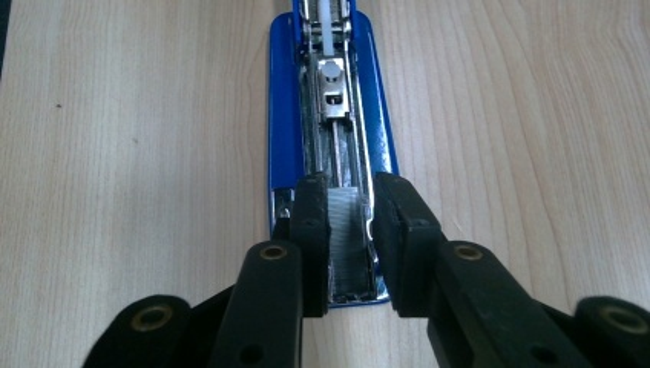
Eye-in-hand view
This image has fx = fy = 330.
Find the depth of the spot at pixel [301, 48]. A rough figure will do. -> 123 mm.
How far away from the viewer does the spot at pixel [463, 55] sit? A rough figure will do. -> 166 mm.
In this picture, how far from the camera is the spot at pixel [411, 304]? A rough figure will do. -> 80 mm.
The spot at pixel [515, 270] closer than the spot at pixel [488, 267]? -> No.
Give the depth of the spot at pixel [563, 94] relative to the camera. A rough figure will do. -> 165 mm.
